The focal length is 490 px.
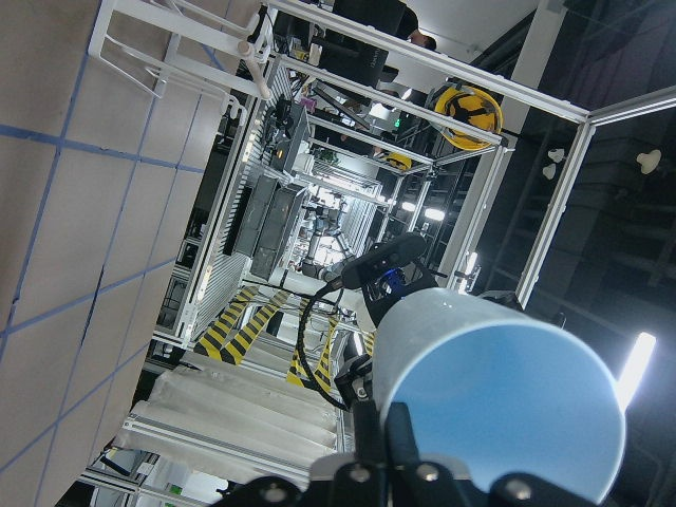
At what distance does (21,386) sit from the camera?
679mm

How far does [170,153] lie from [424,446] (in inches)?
35.11

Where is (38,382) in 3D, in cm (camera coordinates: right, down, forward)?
(-45.1, 19.0, 72.8)

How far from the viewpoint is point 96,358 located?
0.946 meters

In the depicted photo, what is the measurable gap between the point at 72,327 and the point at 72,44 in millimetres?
451

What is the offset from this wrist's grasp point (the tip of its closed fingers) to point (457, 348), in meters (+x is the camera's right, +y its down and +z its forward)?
(0.039, -0.016, 0.057)

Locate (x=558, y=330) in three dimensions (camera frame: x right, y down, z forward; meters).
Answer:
(0.074, 0.026, 0.168)

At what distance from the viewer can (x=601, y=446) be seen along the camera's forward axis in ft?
0.571

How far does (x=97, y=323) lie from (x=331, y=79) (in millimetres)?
1235

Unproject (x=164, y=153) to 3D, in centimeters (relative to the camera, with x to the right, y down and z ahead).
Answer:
(-33.6, -19.4, 93.2)

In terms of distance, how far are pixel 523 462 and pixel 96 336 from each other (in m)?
0.884

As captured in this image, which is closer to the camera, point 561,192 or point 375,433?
point 375,433

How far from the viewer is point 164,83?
2.660ft

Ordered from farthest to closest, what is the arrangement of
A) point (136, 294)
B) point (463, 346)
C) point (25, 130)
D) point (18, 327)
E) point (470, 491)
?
1. point (136, 294)
2. point (18, 327)
3. point (25, 130)
4. point (463, 346)
5. point (470, 491)

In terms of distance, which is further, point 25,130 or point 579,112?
point 579,112

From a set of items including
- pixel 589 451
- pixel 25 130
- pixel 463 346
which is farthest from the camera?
pixel 25 130

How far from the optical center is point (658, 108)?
1.079 metres

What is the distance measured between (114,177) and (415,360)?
2.364ft

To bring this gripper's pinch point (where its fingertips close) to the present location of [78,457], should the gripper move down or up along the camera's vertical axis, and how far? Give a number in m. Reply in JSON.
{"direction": "down", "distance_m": 0.376}

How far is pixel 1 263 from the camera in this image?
21.08 inches

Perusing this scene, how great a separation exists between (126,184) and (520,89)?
947mm

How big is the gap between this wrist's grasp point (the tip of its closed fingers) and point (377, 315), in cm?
26.9

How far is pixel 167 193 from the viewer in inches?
40.56

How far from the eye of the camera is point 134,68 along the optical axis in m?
0.689

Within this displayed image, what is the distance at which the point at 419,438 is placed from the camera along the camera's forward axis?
20.8cm

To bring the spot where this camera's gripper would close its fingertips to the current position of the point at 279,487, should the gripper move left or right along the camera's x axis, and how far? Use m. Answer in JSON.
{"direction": "left", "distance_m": 0.026}

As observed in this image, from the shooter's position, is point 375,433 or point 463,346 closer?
point 375,433
